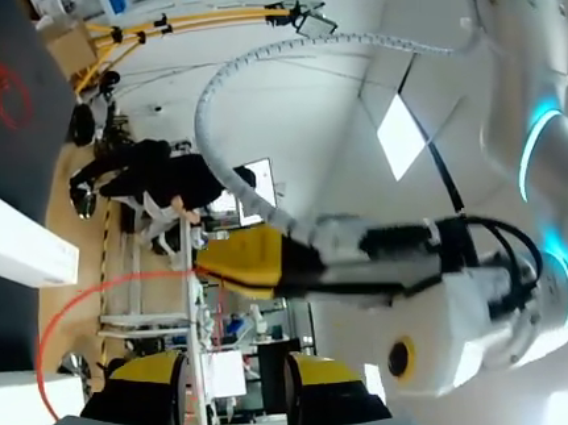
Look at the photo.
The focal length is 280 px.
Q1. How far away from the viewer does the spot at <139, 229> sit, in metres?
A1. 2.15 m.

Q2. Looking at this photo, what's the depth of the spot at <152, 255>, in metres?
A2. Depth: 3.06 m.

Q3. What's the camera depth reading for the spot at <67, 173>, in metres?
A3. Roughly 1.45 m.

Q4. How far is the spot at <57, 128> from me, looking through this camera, in metres?
A4. Around 0.44 m.

Q5. Estimate how far from the lens the spot at <181, 338> is. Measure in metres.
A5. Estimated at 2.71 m.

Q6. In this picture, how far from the camera is the spot at <179, 70>, in metres?
A6. Close to 2.19 m.

Q7. How far is the spot at <252, 12> from me, looking through this camera, in metres?
A7. Looks like 1.36 m.

Q8. what is distance between the spot at <179, 70> and the spot at <57, 128>
Measure in metres.
A8. I'd say 2.13 m.

